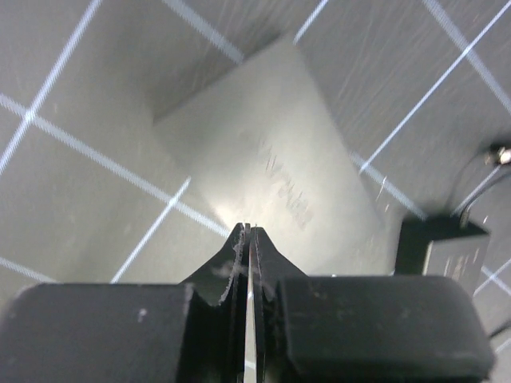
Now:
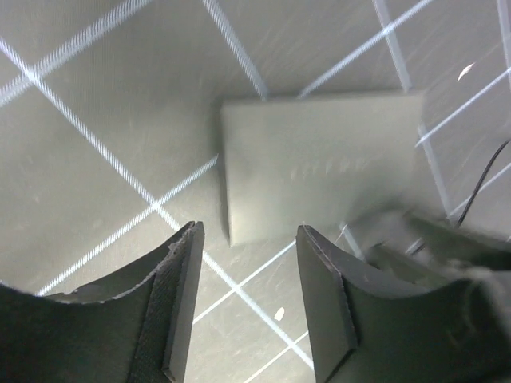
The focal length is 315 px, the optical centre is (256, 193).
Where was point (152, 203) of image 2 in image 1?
[169, 200]
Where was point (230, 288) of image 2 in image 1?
hidden
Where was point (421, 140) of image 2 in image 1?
[464, 54]
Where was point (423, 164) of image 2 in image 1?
[475, 83]
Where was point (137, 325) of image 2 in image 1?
on the gripper
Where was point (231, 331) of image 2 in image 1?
hidden
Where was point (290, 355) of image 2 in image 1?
hidden
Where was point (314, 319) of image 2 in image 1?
on the gripper
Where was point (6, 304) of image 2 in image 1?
on the gripper
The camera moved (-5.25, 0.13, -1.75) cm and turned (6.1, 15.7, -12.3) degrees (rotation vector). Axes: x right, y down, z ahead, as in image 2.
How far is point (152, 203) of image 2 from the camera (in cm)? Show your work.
In image 1: (169, 200)
Lens distortion: small
Corrected for the turn = (169, 200) rotated by (-6.1, -15.7, 12.3) degrees = (62, 205)
Parallax in x = 62 - 152 = -90 px
Pixels from centre = 62 - 256 = -194 px
Depth = (focal length · move right - pixels from centre · move ahead) / parallax = (315 · (-5.25) - (-194) · (-1.75)) / (-90) = (-1653.75 - 339.5) / (-90) = -1993.25 / (-90) = 22.1 cm
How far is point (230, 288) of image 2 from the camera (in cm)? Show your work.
In image 1: hidden, so can't triangulate
Depth by eye ≈ 26.8 cm
